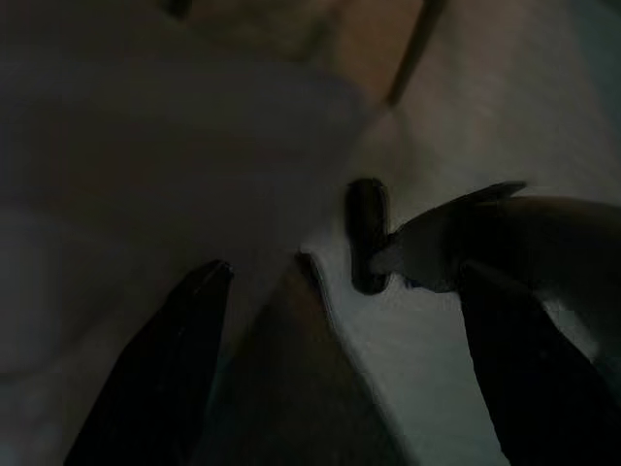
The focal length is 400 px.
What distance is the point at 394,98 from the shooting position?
588 millimetres

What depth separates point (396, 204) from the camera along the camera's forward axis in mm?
614

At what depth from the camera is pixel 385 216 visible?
578 mm

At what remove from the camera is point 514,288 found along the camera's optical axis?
0.089m

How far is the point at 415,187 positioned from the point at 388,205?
0.181 ft

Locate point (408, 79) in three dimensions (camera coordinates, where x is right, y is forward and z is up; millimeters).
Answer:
(121, 507, 196)

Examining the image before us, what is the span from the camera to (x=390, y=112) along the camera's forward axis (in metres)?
0.593

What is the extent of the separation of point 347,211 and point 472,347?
48.5cm

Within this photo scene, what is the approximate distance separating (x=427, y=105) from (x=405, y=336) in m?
0.364

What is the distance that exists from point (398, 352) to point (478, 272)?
56.3 centimetres

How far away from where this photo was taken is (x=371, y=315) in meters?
0.621

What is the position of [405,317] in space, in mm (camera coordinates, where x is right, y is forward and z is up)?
(145, 631, -137)

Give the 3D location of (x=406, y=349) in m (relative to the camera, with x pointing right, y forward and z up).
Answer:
(0.146, 0.629, -0.186)

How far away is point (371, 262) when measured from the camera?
52.5cm

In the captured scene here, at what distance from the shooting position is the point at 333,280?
600mm

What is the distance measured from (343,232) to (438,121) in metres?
0.230

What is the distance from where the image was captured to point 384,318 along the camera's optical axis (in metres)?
0.625

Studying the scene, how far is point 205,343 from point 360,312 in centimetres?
54.7
